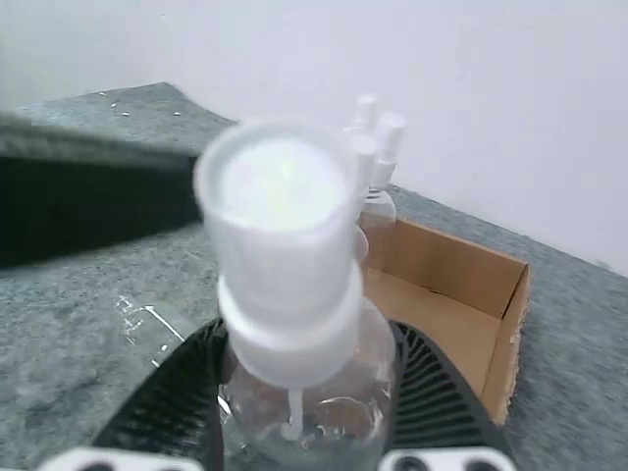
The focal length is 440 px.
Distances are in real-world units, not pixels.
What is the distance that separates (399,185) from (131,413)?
544 millimetres

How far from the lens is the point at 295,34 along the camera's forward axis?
586mm

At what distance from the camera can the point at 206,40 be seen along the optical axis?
68.2cm

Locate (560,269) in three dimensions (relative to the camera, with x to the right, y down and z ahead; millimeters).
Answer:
(253, 35, 472)

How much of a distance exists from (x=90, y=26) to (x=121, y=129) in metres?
0.366

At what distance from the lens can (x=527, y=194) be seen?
20.00 inches

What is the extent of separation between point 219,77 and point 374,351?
67.5cm

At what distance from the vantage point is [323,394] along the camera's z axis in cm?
11.1

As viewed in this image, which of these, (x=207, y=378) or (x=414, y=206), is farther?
(x=414, y=206)

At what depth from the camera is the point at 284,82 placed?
0.630 meters

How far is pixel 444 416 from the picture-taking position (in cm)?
9.0

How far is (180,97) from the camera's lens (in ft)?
2.421

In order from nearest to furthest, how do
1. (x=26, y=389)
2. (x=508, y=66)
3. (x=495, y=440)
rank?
(x=495, y=440) < (x=26, y=389) < (x=508, y=66)

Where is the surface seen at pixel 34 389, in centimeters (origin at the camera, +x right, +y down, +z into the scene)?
(-18.2, 9.7, 28.1)

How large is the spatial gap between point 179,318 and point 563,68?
1.410ft

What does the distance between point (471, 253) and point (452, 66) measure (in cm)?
24.1

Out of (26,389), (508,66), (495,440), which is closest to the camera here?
(495,440)

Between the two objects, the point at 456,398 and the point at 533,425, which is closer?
the point at 456,398

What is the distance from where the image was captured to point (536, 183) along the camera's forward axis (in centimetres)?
49.8

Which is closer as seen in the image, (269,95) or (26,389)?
(26,389)

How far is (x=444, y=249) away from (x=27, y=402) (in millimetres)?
318

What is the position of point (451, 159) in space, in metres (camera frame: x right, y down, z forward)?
(0.159, -0.095, 0.543)

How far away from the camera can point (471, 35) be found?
18.63 inches
